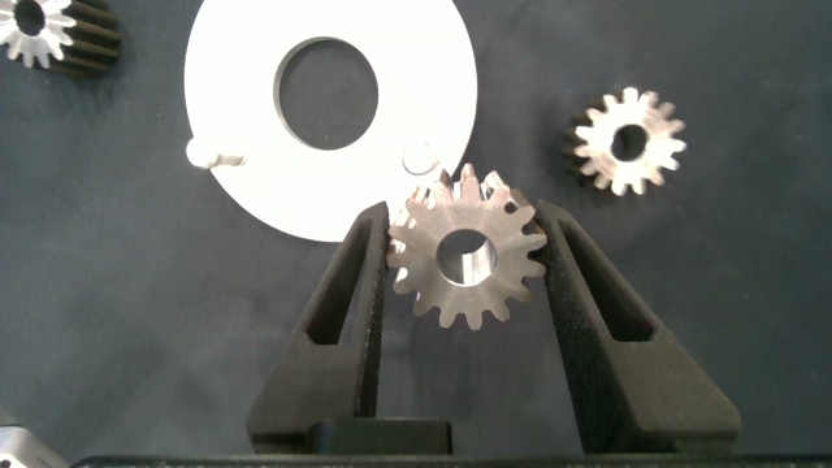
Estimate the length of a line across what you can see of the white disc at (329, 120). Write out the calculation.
Physical size ≈ 13.6 cm
Edge pixels: (190, 120), (473, 120)
Size in the image = 473 - 190 = 283 px
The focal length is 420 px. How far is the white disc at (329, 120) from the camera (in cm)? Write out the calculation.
Depth = focal length × physical size / size in the image = 420 × 13.6 / 283 = 20.2 cm
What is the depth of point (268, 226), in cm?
21.9
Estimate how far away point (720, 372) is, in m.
0.208
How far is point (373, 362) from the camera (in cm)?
8.4
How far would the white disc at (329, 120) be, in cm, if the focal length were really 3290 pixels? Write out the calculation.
Depth = focal length × physical size / size in the image = 3290 × 13.6 / 283 = 158.1 cm
